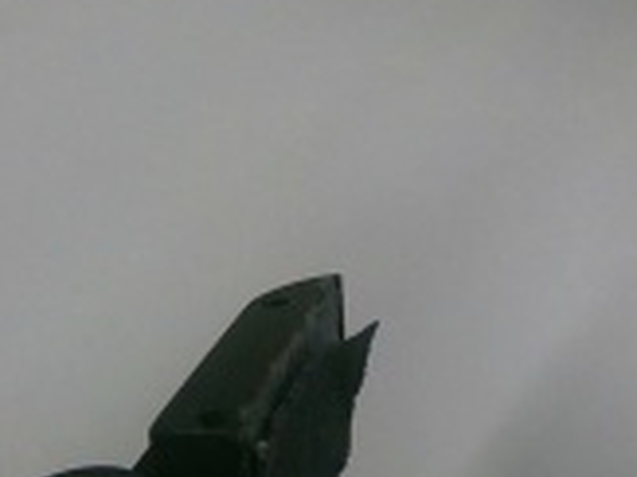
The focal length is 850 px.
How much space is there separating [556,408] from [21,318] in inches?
4.64

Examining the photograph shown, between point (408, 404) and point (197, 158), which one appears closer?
point (408, 404)

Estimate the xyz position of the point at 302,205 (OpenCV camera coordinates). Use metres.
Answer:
(-0.003, -0.008, 0.212)

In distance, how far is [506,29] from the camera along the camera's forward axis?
9.57 inches

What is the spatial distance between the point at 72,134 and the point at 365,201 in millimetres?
76

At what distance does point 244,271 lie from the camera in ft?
0.66

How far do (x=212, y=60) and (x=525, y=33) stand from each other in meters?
0.09

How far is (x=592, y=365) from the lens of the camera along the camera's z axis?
7.07 inches

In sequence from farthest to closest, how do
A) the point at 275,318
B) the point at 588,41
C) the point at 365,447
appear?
1. the point at 588,41
2. the point at 365,447
3. the point at 275,318

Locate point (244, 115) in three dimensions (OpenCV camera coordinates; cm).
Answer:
(-1.8, -3.2, 23.0)

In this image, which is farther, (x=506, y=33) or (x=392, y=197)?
(x=506, y=33)

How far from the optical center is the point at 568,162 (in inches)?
8.39

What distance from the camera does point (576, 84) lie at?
0.750 feet

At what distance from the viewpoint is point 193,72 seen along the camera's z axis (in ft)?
0.79

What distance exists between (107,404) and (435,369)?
2.69 inches

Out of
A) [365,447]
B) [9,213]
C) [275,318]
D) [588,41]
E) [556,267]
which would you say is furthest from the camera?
[588,41]

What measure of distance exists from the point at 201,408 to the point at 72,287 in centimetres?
13.4

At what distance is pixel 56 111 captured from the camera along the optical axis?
0.773 ft

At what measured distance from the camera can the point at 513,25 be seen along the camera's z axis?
0.800ft

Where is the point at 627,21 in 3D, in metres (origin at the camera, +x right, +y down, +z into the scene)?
(0.091, -0.065, 0.242)

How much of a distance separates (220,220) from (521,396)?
8.3 cm

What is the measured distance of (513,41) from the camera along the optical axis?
240 mm
